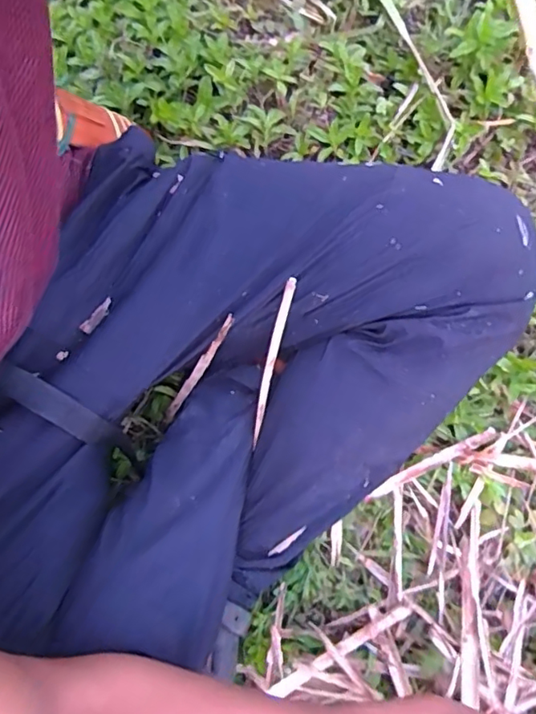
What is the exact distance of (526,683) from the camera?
518 millimetres

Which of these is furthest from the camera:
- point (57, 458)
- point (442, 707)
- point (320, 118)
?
point (320, 118)

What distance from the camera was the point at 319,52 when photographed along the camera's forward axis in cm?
62.6

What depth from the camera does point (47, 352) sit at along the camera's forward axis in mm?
444

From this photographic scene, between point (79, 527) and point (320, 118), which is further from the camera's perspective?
point (320, 118)

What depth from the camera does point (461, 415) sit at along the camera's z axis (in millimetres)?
567

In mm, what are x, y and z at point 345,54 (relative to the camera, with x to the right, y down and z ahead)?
(83, -324, 593)

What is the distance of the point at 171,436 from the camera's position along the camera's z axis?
0.490 m

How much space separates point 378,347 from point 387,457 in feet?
0.328

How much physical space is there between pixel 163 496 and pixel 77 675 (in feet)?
0.458

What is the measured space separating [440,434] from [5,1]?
0.503 meters

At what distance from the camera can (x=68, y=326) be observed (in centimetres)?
44.4

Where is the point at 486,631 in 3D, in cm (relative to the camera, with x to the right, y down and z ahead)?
(20.7, 26.0, 52.5)

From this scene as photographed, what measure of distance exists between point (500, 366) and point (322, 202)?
0.857ft

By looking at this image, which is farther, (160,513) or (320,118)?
(320,118)

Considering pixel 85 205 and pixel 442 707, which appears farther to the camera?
pixel 85 205

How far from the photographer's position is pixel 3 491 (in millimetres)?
428

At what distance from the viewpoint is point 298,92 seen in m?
0.623

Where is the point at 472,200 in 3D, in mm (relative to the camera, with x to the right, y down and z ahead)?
(148, -113, 401)

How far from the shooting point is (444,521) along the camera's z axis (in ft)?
1.836

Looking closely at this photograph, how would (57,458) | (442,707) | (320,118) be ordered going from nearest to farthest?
(442,707), (57,458), (320,118)

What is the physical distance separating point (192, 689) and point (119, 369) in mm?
234

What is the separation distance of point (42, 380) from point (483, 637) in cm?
45.7
